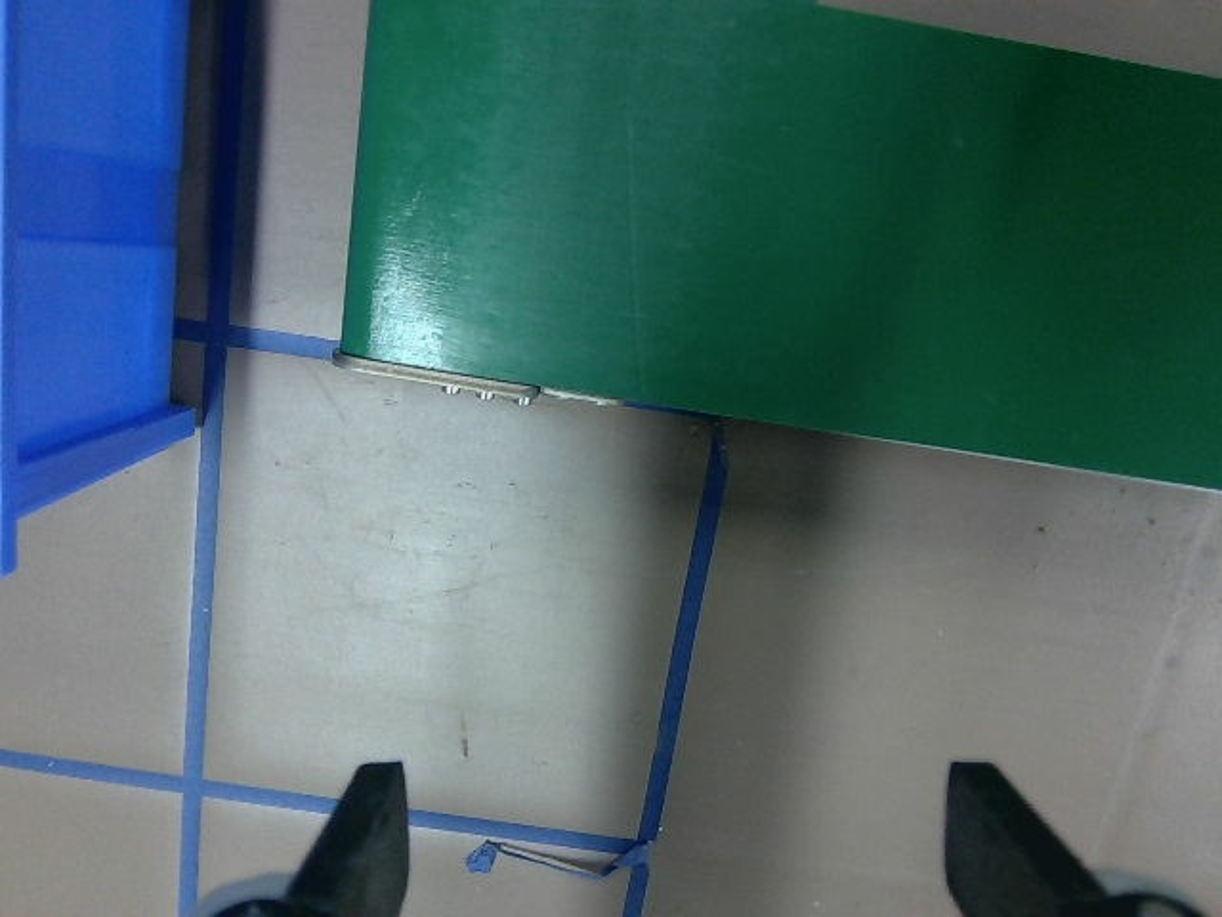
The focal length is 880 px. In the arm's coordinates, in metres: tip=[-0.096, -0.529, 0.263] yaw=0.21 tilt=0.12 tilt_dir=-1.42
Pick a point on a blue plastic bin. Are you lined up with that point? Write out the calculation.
Blue plastic bin: pixel (96, 67)
Going straight down, the gripper lands at: (646, 457)
Offset right in the image ≈ -0.198 m
Offset up in the image ≈ 0.160 m
Image right, in the arm's axes = (cos(yaw), sin(yaw)) = (cos(0.21), sin(0.21)) = (0.978, 0.208)
Image up, in the arm's axes = (-sin(yaw), cos(yaw)) = (-0.208, 0.978)
Move = offset right · image right + offset up · image up = -0.198 · (0.978, 0.208) + 0.160 · (-0.208, 0.978) = (-0.227, 0.115) m
Goal = tip + move = (-0.096, -0.529) + (-0.227, 0.115) = (-0.323, -0.414) m
Distance to move = √((-0.227)² + 0.115²) = 0.254 m
Lined up (within 0.02 m)? 0.254 ≥ 0.02, so no
